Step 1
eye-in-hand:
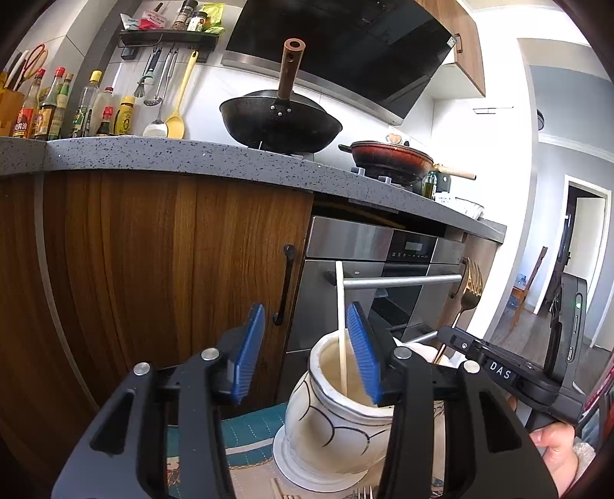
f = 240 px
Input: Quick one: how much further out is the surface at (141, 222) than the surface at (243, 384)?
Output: The surface at (141, 222) is farther by 0.199 m.
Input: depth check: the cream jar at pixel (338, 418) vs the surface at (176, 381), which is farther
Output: The farther one is the cream jar at pixel (338, 418).
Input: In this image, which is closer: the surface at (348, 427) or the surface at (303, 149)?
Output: The surface at (348, 427) sits closer.
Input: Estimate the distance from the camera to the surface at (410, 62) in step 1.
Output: Its depth is about 0.730 m.
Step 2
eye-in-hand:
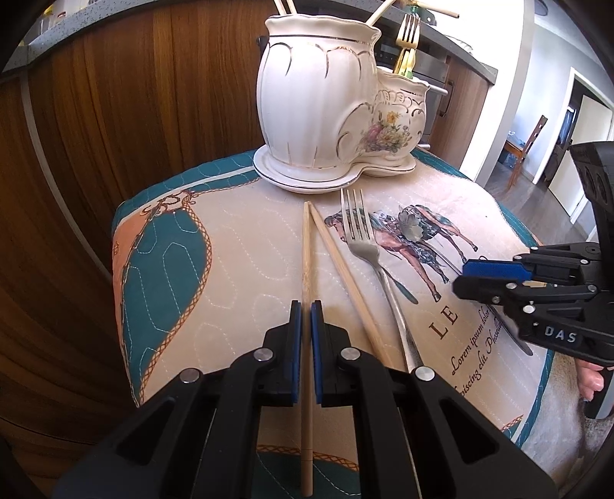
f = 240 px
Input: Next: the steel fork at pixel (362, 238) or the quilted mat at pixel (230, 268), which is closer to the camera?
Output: It's the quilted mat.
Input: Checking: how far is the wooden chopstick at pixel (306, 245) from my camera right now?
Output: Approximately 0.163 m.
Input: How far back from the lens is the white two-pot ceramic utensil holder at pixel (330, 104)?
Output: I'd say 0.131 m.
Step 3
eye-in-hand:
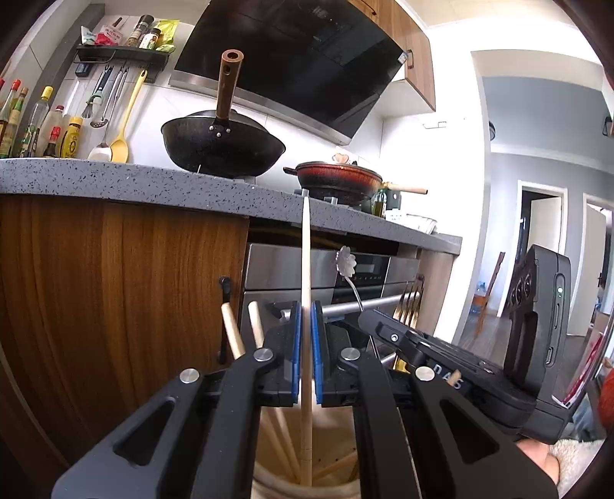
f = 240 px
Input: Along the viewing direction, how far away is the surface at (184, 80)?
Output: Approximately 0.602 m.
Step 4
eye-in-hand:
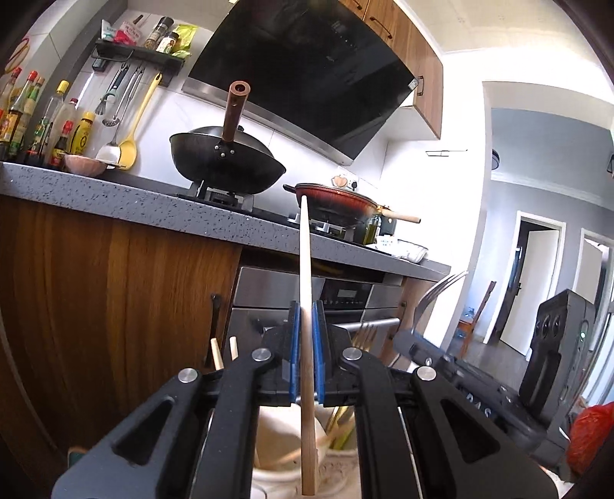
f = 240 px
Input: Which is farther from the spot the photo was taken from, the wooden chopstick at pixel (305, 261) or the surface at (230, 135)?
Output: The surface at (230, 135) sits farther back.
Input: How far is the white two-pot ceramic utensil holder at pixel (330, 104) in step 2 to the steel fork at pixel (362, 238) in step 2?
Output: The distance is about 0.101 m.
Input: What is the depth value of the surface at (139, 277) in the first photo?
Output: The depth is 0.297 m.
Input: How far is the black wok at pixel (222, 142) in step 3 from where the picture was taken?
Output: It's about 0.459 m away.
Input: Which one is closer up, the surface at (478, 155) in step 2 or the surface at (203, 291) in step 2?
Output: The surface at (203, 291) in step 2, I think.
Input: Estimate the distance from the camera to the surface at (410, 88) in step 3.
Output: It's 0.888 m away.
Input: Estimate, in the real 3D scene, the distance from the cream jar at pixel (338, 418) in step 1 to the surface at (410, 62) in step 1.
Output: Close to 1.232 m.
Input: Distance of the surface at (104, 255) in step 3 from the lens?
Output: The surface at (104, 255) in step 3 sits about 0.223 m away.
